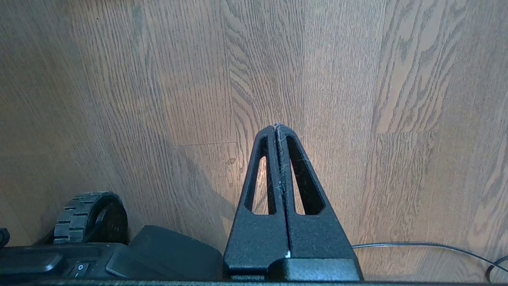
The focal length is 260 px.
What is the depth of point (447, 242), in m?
0.568
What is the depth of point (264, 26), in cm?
39.9
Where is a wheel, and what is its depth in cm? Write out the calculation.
Pixel: (92, 217)
Endpoints: (58, 217), (126, 217)
Size in pixels = 126 − 58 = 68 px
True size ≈ 12.1 cm
Depth = focal length × true size ÷ size in pixels = 260 × 12.1 ÷ 68 = 46.3 cm
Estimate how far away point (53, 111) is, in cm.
46.2
